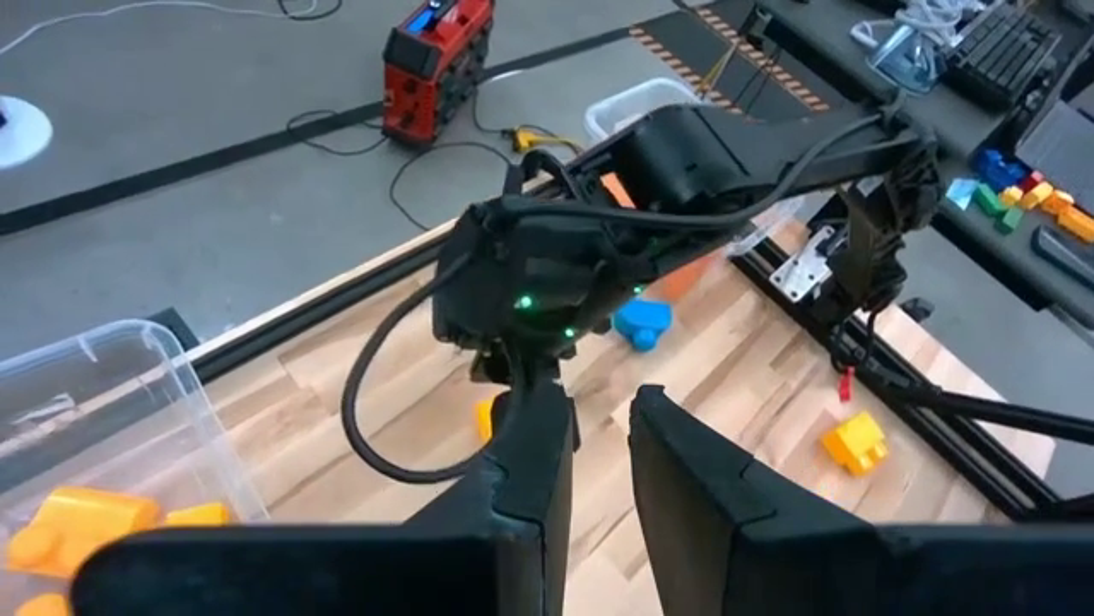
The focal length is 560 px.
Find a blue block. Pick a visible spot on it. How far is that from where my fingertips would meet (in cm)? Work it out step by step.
Where the fingertips would meet: at (603, 410), depth ~ 11.0 cm
Blue block: at (643, 317), depth ~ 66.9 cm
Forward = object depth - fingertip depth = 66.9 - 11.0 = 55.9 cm
Right of the fingertips ~ 10.0 cm
Down from the fingertips ~ -1.4 cm
Straight-line distance = sqrt(forward**2 + right**2 + down**2) = sqrt(55.9**2 + 10.0**2 + (-1.4)**2) = 56.8 cm
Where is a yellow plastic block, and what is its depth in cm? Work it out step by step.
Location: (857, 447)
Opposite edges: (835, 461), (881, 430)
Size in pixels = sqrt((881 - 835)**2 + (461 - 430)**2) = 55 px
Actual size ~ 6.9 cm
Distance = focal length * actual size / size in pixels = 560 * 6.9 / 55 = 70.3 cm
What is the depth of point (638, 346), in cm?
66.7
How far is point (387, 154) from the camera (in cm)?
186.2
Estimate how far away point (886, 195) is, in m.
0.43
